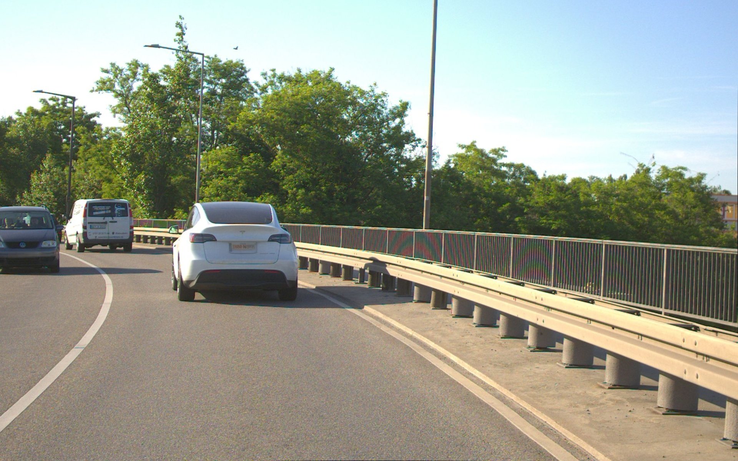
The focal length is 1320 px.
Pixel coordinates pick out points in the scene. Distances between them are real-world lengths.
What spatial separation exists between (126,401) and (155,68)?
63.2 m

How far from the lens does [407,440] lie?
871 centimetres

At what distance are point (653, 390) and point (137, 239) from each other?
36794mm

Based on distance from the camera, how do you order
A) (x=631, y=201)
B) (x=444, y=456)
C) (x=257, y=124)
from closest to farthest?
(x=444, y=456)
(x=257, y=124)
(x=631, y=201)

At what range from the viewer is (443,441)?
341 inches

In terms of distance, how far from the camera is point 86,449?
27.2 ft

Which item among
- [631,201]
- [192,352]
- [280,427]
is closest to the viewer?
[280,427]

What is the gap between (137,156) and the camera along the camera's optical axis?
218 ft

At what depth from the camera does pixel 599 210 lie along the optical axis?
211ft

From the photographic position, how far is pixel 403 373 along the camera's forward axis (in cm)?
1207

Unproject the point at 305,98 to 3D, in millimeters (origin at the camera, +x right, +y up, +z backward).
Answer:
(-2862, 5971, -62029)

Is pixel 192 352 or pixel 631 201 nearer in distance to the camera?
pixel 192 352

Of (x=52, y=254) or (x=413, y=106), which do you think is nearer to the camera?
(x=52, y=254)

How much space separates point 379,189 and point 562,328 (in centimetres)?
5122

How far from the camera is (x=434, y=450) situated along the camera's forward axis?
27.2 ft

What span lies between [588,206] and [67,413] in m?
56.9

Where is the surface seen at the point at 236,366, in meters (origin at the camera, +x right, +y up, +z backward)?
(-1.24, -1.33, -12.59)

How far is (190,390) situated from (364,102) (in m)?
52.1

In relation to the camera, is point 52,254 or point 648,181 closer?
point 52,254

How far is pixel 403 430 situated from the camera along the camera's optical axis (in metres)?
9.03

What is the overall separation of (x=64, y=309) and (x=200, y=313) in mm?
2415

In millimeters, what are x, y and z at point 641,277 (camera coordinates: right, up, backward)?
(3892, -724, -18651)

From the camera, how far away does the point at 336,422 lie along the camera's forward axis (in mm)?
9334
